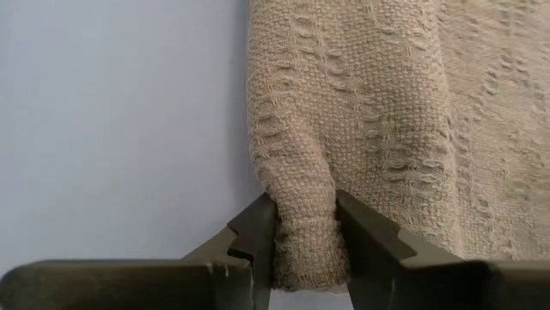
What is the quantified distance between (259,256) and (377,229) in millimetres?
31

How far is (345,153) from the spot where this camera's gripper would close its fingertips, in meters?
0.025

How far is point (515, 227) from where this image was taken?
123 mm

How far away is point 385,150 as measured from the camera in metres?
0.105

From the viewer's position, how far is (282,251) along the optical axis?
3.44 inches

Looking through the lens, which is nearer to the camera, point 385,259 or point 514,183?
point 385,259

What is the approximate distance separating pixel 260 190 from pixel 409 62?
76 millimetres

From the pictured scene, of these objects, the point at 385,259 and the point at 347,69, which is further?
the point at 347,69

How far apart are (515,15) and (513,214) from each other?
99mm

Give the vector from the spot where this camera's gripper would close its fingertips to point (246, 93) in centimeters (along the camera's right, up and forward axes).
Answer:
(-2.2, 4.3, 0.1)

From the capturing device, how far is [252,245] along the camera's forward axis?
0.214 ft

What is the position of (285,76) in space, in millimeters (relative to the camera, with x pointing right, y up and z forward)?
(4, 30, 105)

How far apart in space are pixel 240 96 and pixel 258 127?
0.056 ft

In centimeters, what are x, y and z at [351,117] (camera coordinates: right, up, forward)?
(2.9, 1.5, 10.8)

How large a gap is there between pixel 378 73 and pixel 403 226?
58mm

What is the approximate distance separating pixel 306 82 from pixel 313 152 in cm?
2.8

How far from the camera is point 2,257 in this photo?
0.085 meters

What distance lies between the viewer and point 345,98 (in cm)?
10.9

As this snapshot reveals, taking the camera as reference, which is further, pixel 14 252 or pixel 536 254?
pixel 536 254

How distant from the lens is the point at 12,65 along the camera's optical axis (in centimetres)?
9.4

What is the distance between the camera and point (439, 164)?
101 millimetres

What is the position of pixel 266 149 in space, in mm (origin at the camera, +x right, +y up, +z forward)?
(-3, 2, 99)

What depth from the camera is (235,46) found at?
113 millimetres

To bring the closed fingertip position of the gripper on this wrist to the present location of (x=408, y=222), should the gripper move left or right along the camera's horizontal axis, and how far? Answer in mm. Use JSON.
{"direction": "right", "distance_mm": 36}
